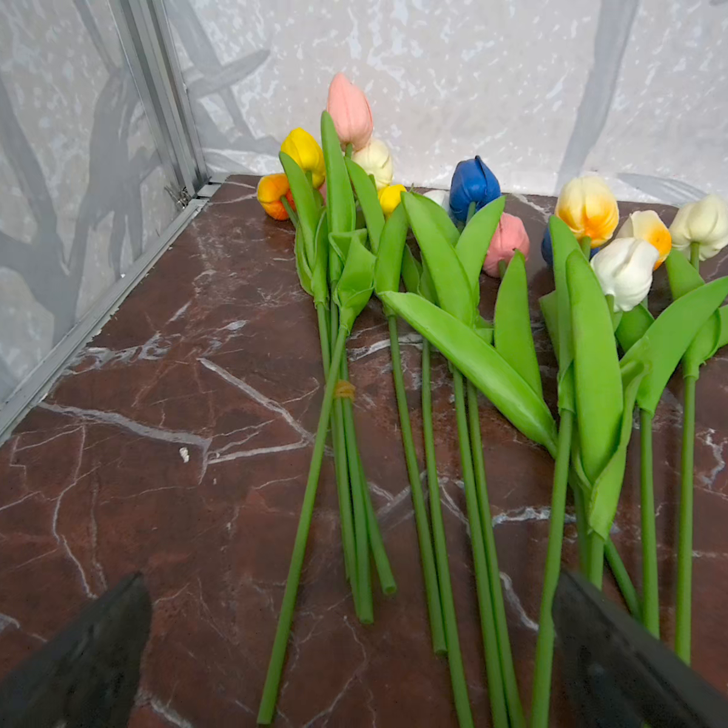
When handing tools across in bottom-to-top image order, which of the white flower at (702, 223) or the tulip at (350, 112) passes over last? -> the tulip
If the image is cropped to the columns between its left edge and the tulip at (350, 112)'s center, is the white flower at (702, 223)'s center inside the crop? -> no
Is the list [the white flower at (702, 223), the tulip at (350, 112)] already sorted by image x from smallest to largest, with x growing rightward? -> no
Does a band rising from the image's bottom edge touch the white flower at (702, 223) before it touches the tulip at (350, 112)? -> yes
